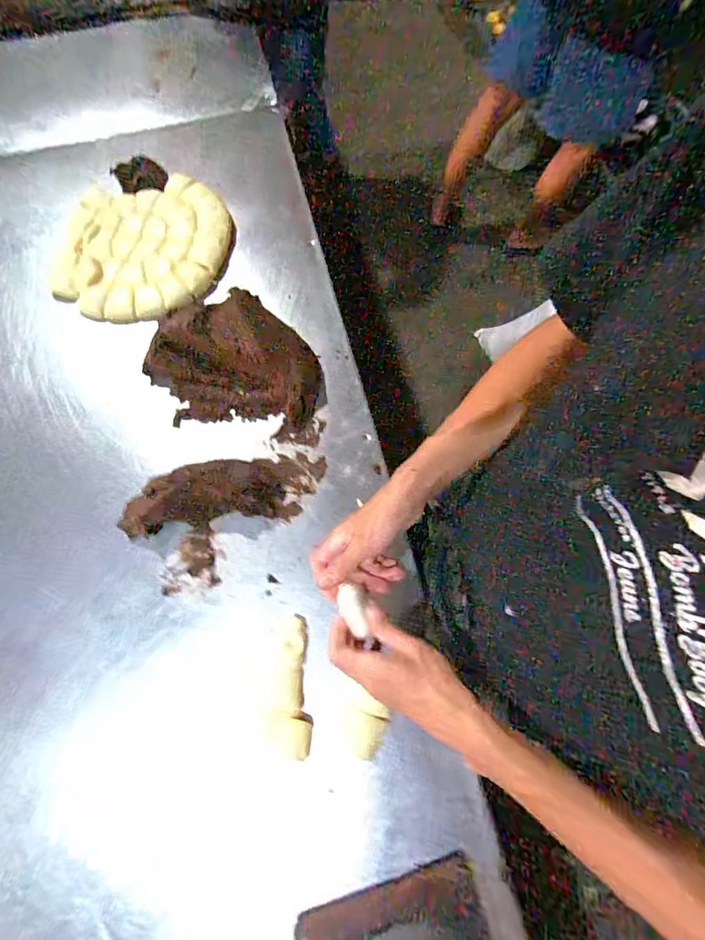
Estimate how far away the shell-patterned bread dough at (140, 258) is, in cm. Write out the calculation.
Edge pixels: (56, 249), (232, 248)
Real span ≈ 31.8 cm
Span in pixels = √((232 − 56)² + (249 − 248)²) = 176 px
Focal length ≈ 430 px
Depth = focal length × real span ÷ span in pixels = 430 × 31.8 ÷ 176 = 77.7 cm
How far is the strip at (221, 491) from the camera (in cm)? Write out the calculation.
Edge pixels: (126, 503), (322, 480)
Real span ≈ 29.1 cm
Span in pixels = √((322 − 126)² + (503 − 480)²) = 197 px
Depth = focal length × real span ÷ span in pixels = 430 × 29.1 ÷ 197 = 63.5 cm
